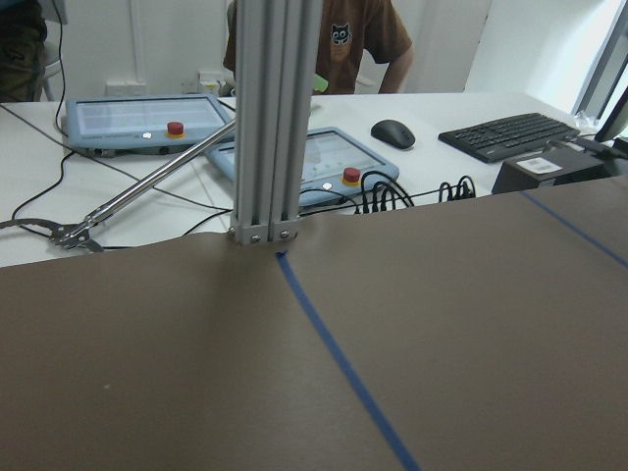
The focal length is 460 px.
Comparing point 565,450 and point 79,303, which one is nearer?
point 565,450

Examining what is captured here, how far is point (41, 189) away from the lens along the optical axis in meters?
0.69

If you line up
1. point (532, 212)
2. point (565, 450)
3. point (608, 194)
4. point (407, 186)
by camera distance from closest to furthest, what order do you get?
point (565, 450)
point (532, 212)
point (608, 194)
point (407, 186)

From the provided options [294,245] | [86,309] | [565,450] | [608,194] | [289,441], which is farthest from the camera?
[608,194]

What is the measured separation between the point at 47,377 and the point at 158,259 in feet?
0.47

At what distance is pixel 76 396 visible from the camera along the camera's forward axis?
30.6 centimetres

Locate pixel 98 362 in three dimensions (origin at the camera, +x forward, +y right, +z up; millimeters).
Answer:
(330, -156, -91)

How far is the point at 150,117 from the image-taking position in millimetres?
862

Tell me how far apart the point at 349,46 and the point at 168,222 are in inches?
38.73

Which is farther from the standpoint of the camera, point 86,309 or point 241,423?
point 86,309

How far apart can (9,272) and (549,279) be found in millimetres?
528

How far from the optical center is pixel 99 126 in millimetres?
811

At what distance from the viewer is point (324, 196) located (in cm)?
72.5

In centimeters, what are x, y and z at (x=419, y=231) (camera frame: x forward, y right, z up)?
(53.5, 12.4, 0.7)

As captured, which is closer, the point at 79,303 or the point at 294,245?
the point at 79,303

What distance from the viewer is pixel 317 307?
16.04 inches

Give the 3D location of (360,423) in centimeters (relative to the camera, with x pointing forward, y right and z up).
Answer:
(32.0, 3.3, -13.1)

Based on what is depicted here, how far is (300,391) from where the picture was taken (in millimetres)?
335

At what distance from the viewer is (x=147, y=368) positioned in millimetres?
332

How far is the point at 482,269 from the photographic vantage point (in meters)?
0.49

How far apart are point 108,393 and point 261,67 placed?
27.3 centimetres

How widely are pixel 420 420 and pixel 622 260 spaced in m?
0.38

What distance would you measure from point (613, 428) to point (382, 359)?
182 mm
